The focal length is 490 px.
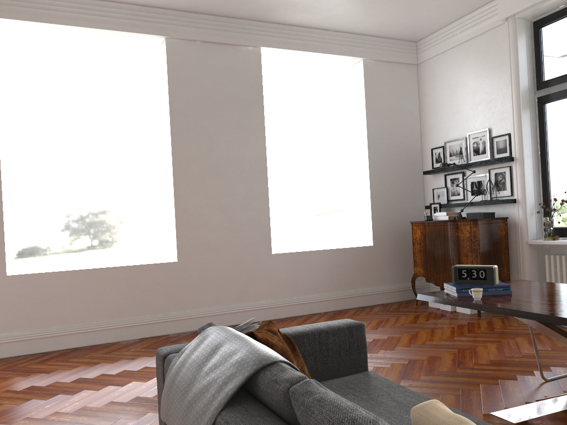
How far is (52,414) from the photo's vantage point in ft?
11.5

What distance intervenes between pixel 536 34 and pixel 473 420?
5.59 meters

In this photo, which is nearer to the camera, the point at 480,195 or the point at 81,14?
the point at 81,14

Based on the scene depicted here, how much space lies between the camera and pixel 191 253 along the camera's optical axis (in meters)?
6.15

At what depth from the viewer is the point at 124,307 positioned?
580 cm

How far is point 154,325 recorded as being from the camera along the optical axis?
5.92 meters

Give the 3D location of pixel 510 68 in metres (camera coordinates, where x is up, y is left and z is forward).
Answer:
(1.92, -2.83, 6.12)

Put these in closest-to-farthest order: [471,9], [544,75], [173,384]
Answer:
[173,384] < [544,75] < [471,9]

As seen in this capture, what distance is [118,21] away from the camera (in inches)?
228

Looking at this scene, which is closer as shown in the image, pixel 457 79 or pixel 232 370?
pixel 232 370

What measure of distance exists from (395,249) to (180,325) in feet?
11.1

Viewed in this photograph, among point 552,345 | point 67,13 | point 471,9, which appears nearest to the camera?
point 552,345

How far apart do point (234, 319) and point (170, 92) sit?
2972 millimetres

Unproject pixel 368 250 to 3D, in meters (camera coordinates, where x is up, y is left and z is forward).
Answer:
(-0.41, -1.26, 7.25)

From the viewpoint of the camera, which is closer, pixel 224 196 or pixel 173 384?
pixel 173 384

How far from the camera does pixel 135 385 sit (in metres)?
4.08

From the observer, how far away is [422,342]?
4.94m

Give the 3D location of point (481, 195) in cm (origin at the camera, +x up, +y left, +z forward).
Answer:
(37, -268, 664)

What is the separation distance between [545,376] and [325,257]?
356 cm

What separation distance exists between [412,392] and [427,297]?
33.8 inches

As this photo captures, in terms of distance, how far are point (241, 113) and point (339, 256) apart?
2421 mm

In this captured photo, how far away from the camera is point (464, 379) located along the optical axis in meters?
3.77

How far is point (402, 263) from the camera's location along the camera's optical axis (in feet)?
24.6
